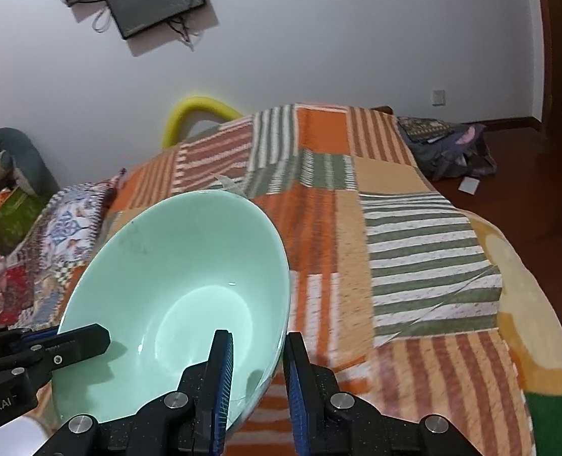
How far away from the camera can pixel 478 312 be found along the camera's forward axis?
0.220 m

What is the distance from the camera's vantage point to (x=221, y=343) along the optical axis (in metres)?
0.102

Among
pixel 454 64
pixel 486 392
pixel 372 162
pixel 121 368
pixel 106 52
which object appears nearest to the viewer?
pixel 121 368

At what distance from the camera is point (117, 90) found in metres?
1.256

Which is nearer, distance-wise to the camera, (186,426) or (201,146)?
(186,426)

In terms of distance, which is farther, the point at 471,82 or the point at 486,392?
the point at 471,82

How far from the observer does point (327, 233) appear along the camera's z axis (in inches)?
14.20

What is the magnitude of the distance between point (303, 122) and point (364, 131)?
0.434 ft

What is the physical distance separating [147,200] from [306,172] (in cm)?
40.0

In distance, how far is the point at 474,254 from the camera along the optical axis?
281 millimetres

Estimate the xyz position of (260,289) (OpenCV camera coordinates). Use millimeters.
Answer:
(-10, 30, 148)

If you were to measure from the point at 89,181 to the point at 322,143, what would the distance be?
57.88 inches

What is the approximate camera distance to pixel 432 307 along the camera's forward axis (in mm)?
249

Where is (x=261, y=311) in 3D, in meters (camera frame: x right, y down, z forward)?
(-0.009, 0.040, 0.145)

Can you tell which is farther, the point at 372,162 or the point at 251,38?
the point at 251,38

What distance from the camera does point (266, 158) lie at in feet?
1.996

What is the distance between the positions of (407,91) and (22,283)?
1860 millimetres

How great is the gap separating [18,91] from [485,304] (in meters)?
1.943

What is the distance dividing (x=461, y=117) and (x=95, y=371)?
78.49 inches

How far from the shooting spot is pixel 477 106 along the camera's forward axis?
1509mm

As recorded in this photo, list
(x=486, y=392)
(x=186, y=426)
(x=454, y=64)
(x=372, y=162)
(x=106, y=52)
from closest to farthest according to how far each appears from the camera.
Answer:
(x=186, y=426) < (x=486, y=392) < (x=372, y=162) < (x=106, y=52) < (x=454, y=64)

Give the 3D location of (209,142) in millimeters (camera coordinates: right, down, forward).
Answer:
(-169, -213, 730)

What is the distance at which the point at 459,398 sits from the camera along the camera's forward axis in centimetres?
17.2
